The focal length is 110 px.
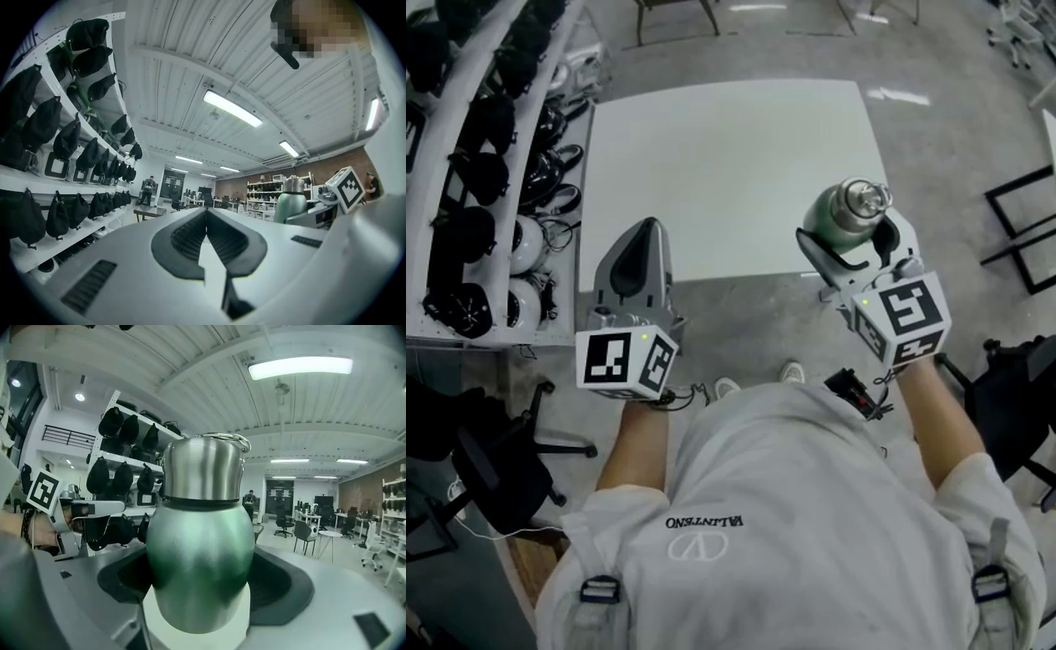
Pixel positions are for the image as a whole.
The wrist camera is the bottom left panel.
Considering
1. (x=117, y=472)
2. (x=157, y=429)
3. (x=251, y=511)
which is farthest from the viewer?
(x=251, y=511)

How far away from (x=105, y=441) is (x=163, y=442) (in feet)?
2.243

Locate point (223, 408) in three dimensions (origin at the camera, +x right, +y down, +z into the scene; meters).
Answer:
(0.416, -1.574, 1.939)

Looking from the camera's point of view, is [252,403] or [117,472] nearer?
[117,472]

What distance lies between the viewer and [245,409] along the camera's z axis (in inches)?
74.10

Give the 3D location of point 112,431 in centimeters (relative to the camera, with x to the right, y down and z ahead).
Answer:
(-66.2, -41.6, 63.1)

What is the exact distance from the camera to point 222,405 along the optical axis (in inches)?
72.52

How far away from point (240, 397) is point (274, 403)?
0.652m

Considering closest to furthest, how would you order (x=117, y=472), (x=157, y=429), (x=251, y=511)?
1. (x=117, y=472)
2. (x=157, y=429)
3. (x=251, y=511)

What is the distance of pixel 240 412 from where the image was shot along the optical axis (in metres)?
1.975

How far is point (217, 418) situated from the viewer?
2.255m

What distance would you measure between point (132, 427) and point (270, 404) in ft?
7.391

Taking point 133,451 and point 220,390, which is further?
point 220,390

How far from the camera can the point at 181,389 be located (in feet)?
4.895

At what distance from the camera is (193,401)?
5.828 ft

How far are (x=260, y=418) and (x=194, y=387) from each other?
1467 mm

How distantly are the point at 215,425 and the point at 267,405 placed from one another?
4.199 feet

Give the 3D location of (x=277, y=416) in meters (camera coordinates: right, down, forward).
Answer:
(1.545, -1.480, 1.823)

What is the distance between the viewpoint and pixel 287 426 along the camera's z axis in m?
1.968

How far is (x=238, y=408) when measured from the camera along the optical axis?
73.88 inches

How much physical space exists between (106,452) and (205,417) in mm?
2223

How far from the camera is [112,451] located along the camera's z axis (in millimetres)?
742

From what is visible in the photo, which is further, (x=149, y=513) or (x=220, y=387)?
(x=220, y=387)
